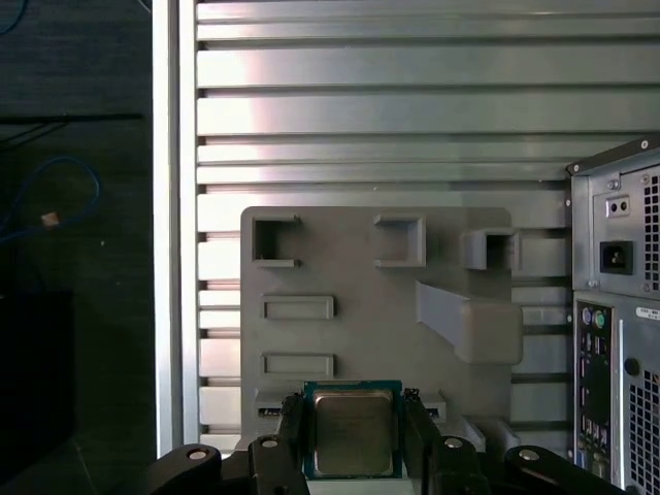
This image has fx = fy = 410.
Relative to the camera, pixel (57, 79) is deeper than the cpu located at (353, 444) by 1064 millimetres.
Relative to the camera, pixel (116, 255) is deeper than pixel (477, 281) by 877 millimetres.
Relative to the camera, pixel (142, 157) is deeper than pixel (477, 409) by 880 millimetres.
Relative to the camera, pixel (78, 59) is deeper than pixel (172, 123) by 874 millimetres.
The segment joining the cpu located at (353, 444) and pixel (78, 59) has a length of 1464 millimetres.
distance from pixel (477, 409) to pixel (116, 255) is roughly 1163 millimetres
